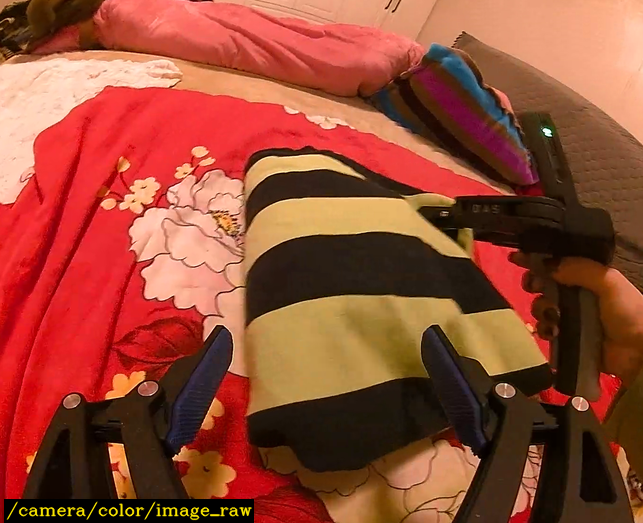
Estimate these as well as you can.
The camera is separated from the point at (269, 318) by 13 cm.
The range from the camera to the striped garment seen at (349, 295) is 13 cm.
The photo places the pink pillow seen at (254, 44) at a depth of 53 cm.
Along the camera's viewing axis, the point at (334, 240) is 16 cm out.
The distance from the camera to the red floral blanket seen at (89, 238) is 16 cm.
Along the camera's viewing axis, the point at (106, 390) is 11 cm out.
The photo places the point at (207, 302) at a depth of 18 cm.
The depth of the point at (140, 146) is 24 cm.
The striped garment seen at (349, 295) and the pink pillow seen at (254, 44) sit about 68 cm from each other.
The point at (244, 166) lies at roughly 27 cm from the camera.
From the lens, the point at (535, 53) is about 114 cm away.
